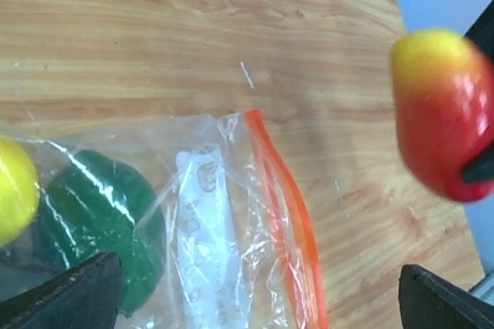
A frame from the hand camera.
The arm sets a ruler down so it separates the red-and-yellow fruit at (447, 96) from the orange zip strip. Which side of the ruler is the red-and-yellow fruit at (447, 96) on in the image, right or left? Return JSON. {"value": "right"}
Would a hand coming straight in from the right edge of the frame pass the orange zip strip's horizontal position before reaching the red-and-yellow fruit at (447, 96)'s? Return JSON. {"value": "no"}
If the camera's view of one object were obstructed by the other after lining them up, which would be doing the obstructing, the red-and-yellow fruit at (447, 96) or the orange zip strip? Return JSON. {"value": "the red-and-yellow fruit"}
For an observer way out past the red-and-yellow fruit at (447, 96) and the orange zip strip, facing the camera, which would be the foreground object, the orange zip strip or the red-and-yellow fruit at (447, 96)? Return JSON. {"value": "the orange zip strip"}
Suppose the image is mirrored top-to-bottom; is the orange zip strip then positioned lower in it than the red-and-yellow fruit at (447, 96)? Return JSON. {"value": "no"}
